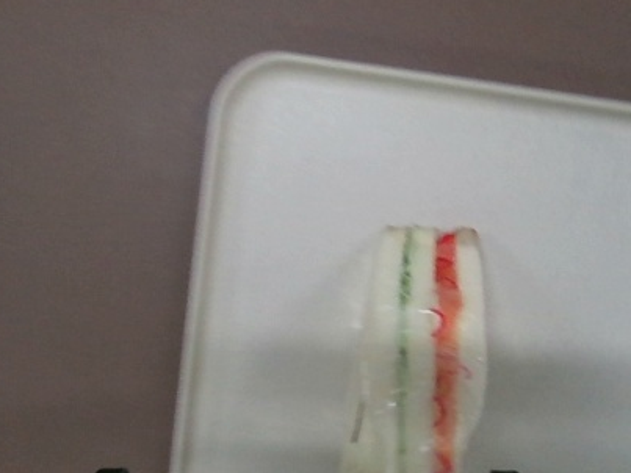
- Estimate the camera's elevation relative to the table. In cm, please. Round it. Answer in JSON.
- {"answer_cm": 31}
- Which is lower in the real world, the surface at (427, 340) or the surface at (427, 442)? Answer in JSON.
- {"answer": "surface at (427, 340)"}
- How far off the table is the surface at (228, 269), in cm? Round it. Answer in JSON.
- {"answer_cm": 0}
